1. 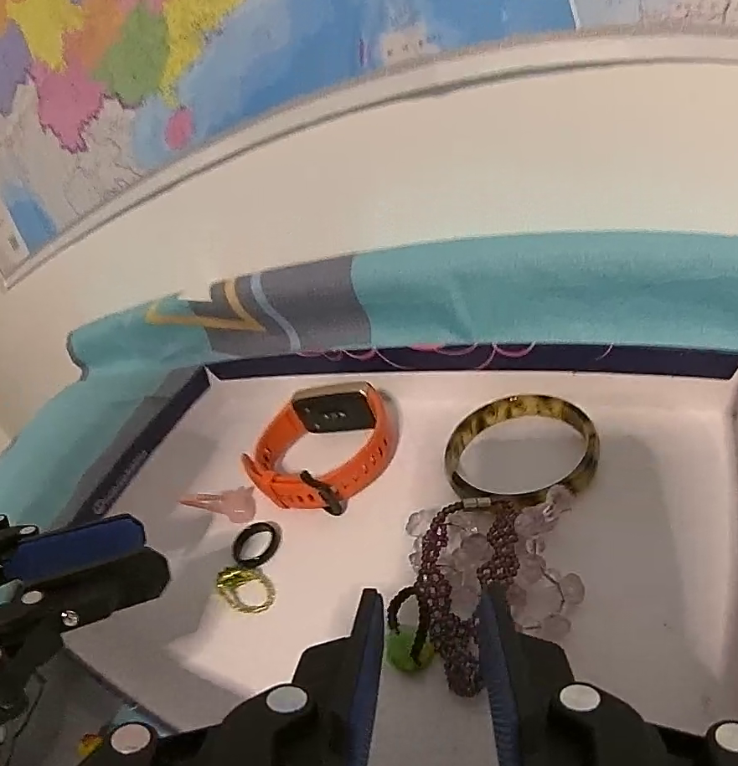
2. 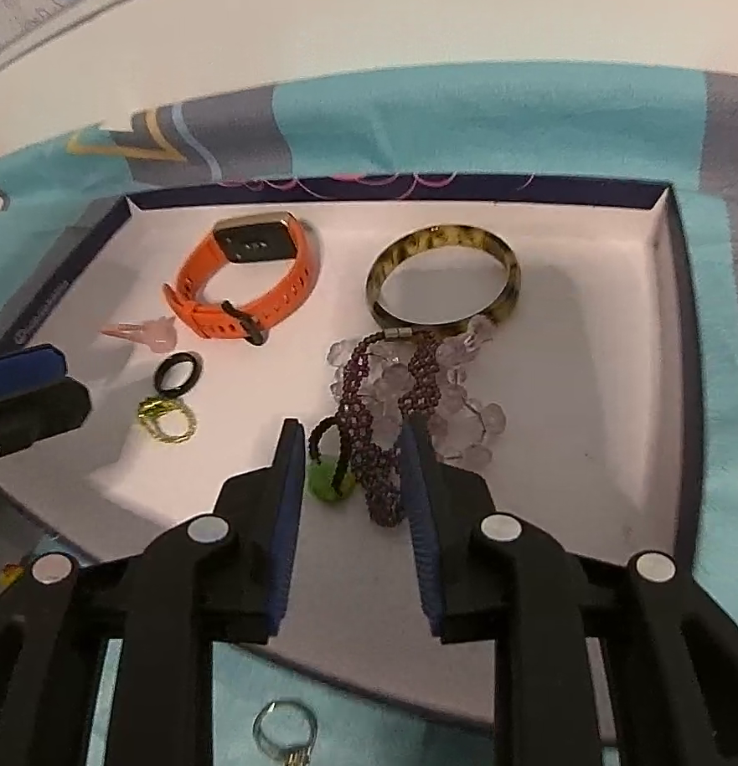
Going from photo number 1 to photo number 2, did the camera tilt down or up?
down

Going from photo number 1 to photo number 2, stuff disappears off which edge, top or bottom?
top

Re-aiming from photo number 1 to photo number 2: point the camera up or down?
down

